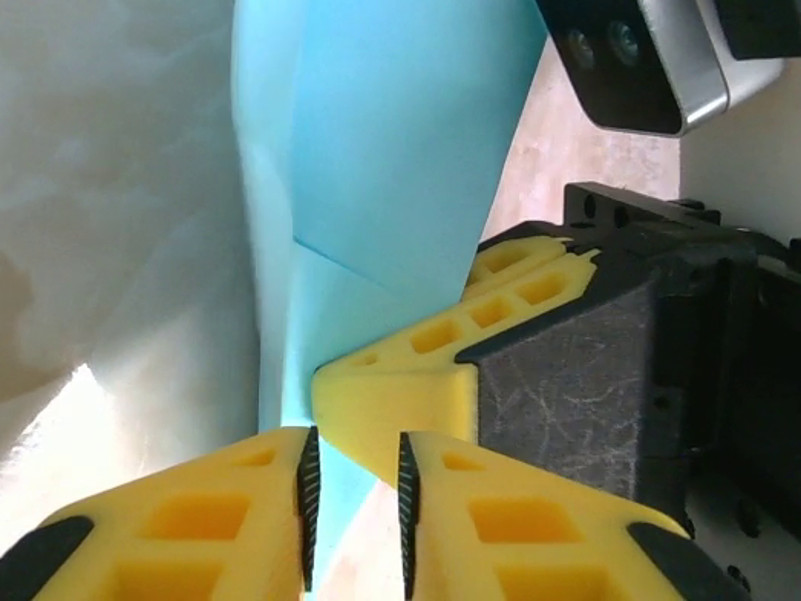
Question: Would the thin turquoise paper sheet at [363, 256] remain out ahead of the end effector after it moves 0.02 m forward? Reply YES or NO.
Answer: YES

